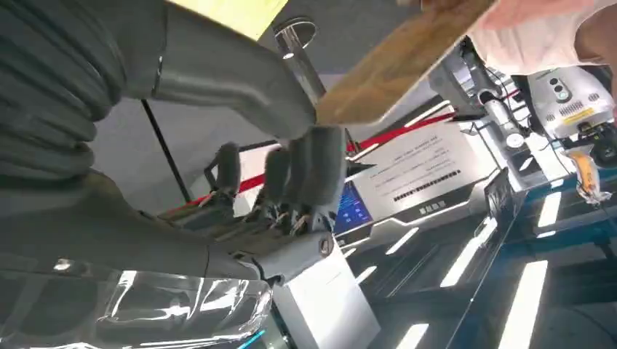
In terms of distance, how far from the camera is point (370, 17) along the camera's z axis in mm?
2374

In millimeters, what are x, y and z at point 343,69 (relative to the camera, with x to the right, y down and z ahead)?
(333, -1048, 3055)

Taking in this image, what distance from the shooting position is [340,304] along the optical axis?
3.782 meters

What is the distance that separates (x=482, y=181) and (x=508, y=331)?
4.936 meters

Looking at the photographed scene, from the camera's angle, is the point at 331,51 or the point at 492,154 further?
the point at 492,154

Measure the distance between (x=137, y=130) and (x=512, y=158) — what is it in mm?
7033

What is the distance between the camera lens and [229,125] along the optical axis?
9.785 feet

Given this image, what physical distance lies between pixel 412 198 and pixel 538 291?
4649mm

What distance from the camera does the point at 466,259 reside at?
4239mm

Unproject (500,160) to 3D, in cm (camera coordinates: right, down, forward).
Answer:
(408.4, -35.8, 667.0)

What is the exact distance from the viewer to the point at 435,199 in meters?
7.152

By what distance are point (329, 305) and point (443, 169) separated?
461.4cm

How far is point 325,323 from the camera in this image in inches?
139.28

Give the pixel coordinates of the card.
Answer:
[408, 59]

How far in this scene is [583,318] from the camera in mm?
2872

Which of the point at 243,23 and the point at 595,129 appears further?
the point at 595,129

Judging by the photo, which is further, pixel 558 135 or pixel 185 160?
pixel 185 160

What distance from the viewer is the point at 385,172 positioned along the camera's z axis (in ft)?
24.627
